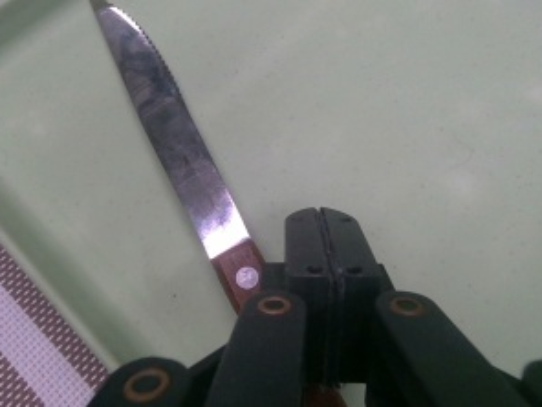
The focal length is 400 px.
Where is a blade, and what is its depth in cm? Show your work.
Location: (167, 129)
Endpoints: (149, 136), (189, 116)
Span in the image = √((189 - 149)² + (136 - 116)²) = 45 px
Real span ≈ 1.4 cm
Distance from the camera = focal length × real span / span in the image = 400 × 1.4 / 45 = 12.4 cm
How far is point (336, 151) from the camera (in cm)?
12.6
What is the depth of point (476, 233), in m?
0.12
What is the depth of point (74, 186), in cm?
12.2
